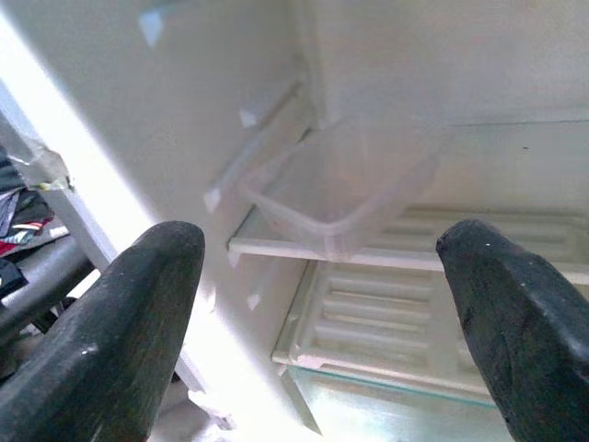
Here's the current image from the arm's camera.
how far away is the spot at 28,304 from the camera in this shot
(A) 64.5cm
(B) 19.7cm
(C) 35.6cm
A
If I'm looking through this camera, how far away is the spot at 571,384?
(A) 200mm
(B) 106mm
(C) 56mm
C
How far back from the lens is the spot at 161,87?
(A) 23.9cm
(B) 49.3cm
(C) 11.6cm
A
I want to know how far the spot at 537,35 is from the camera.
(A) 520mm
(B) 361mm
B
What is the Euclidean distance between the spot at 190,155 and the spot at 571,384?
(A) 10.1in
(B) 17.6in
A
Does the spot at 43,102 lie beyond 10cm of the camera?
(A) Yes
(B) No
A
